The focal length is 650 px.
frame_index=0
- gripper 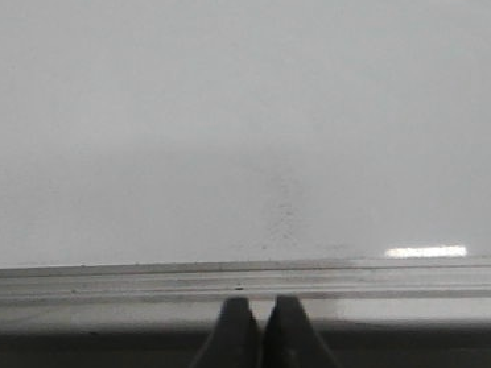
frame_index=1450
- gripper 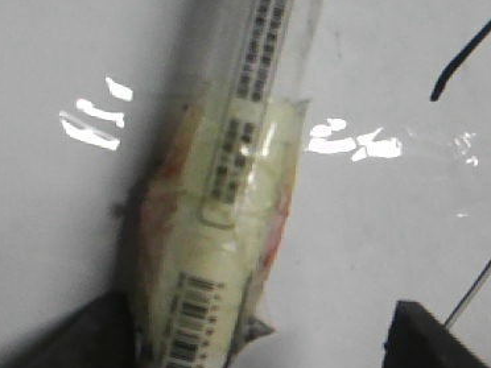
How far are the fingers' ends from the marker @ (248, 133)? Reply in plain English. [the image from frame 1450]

Measured at the fingertips, my distance to the marker @ (248, 133) is 1.5 inches.

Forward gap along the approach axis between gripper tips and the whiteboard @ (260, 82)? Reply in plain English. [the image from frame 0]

The along-axis distance from the fingertips to the whiteboard @ (260, 82) works out to 4.1 inches.

